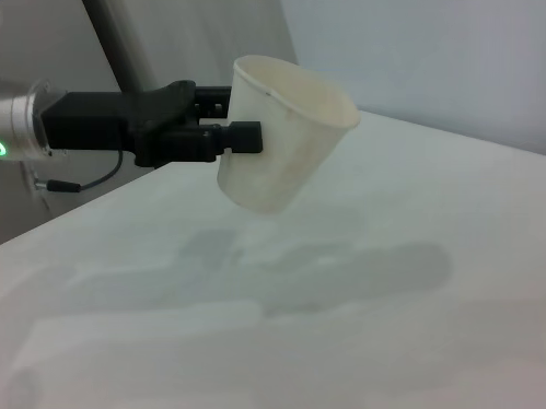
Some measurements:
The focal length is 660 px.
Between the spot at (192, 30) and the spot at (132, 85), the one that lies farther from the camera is the spot at (132, 85).
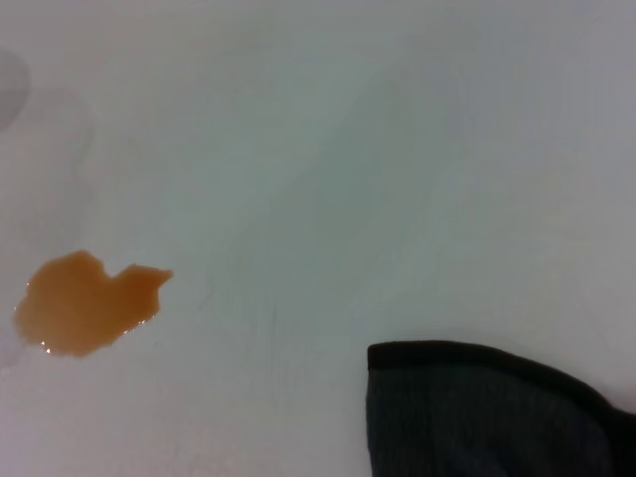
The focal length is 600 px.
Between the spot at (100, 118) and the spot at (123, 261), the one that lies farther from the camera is the spot at (100, 118).
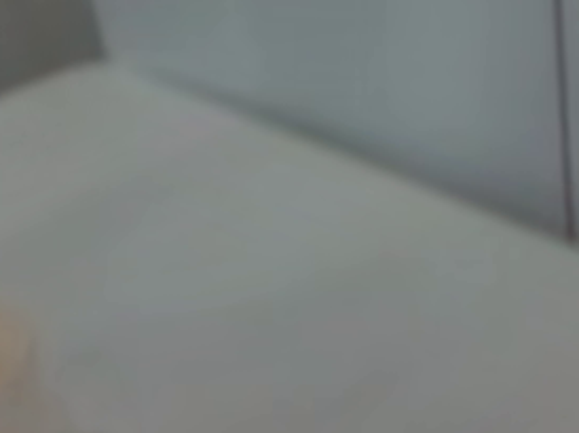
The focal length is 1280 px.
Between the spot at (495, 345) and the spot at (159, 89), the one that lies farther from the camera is the spot at (159, 89).
